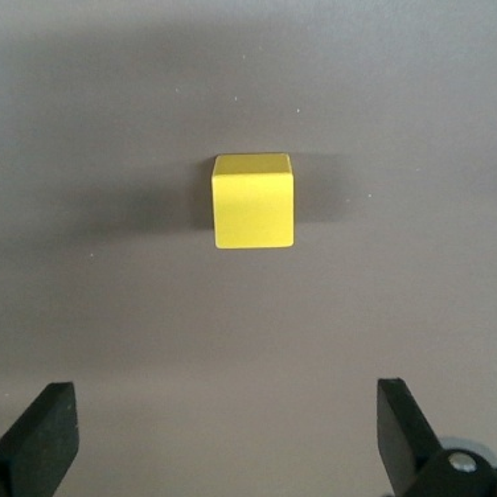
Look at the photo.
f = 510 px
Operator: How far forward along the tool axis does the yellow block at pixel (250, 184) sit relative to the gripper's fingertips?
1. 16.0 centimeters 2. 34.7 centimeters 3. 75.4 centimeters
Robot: 1
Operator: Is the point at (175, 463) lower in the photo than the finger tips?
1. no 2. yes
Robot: 2
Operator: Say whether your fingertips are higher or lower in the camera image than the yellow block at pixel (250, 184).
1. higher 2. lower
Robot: 2
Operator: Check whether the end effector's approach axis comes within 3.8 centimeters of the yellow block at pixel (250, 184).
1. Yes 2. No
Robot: 2
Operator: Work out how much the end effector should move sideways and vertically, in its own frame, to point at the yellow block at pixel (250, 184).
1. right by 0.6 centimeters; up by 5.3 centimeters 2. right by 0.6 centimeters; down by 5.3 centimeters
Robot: 1
